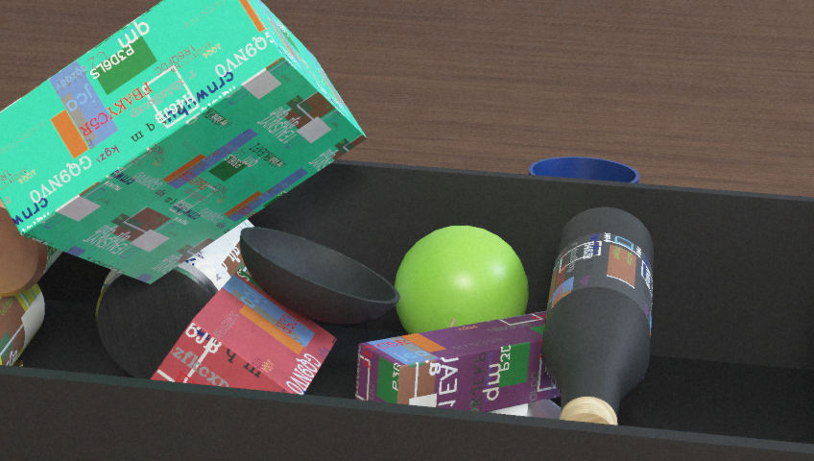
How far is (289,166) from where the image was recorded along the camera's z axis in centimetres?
104.8

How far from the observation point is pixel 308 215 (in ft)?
4.003

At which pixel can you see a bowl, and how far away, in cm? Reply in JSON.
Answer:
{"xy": [319, 271], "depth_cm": 108.5}

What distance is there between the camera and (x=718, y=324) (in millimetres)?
1199

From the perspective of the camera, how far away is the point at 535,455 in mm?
822

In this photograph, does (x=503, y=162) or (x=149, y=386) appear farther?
(x=503, y=162)

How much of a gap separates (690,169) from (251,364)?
2.624ft

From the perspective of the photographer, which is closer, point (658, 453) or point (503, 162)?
point (658, 453)

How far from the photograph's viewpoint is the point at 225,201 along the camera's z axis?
1.038 m

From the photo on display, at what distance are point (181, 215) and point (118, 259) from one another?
45mm

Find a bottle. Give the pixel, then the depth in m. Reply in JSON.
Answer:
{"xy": [599, 313], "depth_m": 0.975}

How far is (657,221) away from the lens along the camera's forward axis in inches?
46.60

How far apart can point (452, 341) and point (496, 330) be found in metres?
0.035

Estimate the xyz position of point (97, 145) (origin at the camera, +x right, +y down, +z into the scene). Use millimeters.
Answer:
(-156, -43, 902)

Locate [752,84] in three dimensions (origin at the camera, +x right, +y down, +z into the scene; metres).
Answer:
(0.382, -0.162, 1.983)

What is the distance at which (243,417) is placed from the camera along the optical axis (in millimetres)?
839

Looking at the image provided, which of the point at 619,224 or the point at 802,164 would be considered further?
the point at 802,164

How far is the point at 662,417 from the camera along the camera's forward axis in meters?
1.117

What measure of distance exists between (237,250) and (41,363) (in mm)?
146
